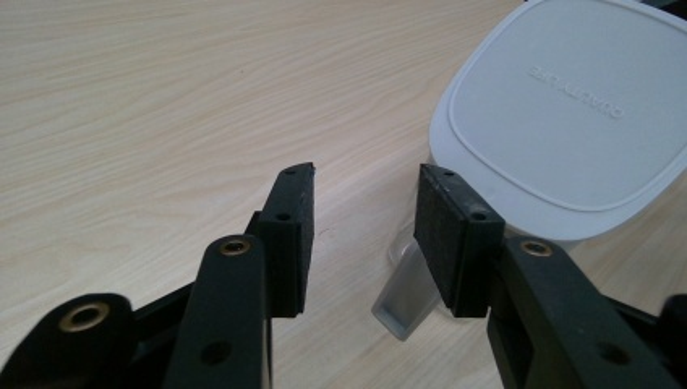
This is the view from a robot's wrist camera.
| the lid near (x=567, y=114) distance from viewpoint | 13.2 cm |
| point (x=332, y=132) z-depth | 28.5 cm |
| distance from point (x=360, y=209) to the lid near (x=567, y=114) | 13.7 cm |
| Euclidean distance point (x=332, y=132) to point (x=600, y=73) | 18.5 cm |
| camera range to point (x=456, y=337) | 19.3 cm |
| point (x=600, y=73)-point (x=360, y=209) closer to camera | point (x=600, y=73) |
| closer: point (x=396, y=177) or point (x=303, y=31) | point (x=396, y=177) |
